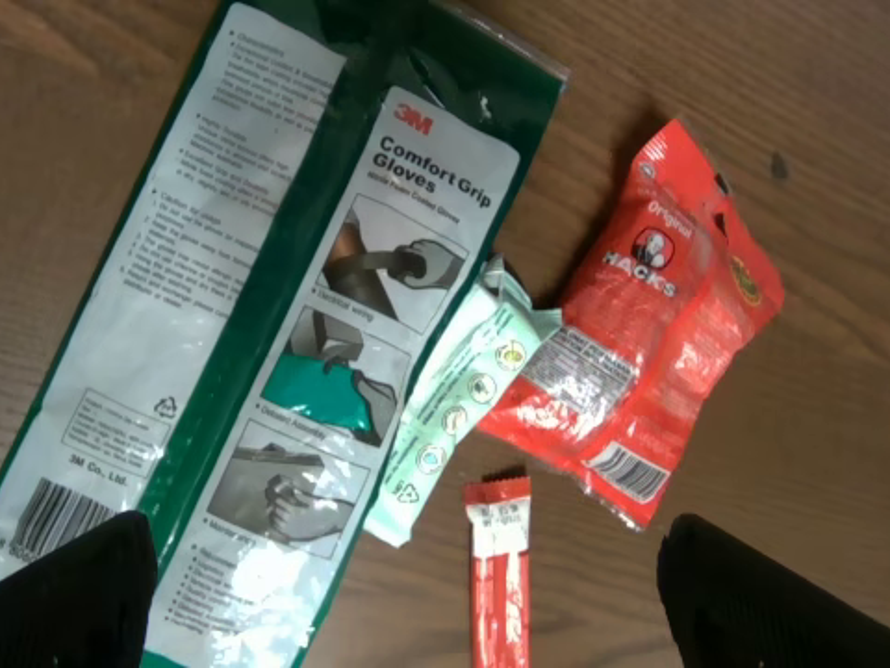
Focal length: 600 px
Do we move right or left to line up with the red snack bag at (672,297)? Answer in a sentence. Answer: That's right.
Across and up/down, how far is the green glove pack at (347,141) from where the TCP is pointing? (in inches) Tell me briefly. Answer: 0.8 inches to the left and 1.4 inches up, roughly.
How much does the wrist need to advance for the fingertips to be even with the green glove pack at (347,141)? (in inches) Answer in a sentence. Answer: That'd be 6.7 inches.
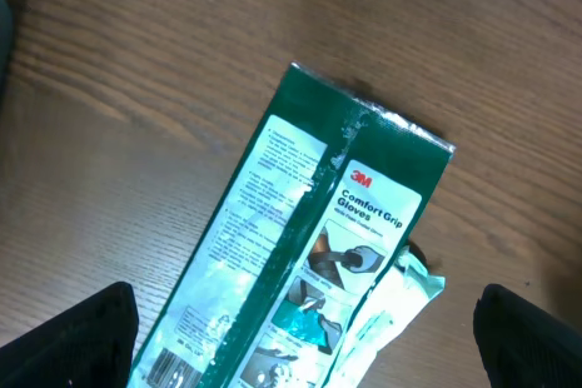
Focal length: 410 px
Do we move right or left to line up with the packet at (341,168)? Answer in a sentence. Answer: That's right.
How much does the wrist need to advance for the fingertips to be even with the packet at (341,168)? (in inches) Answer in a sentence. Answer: That'd be 7.7 inches.
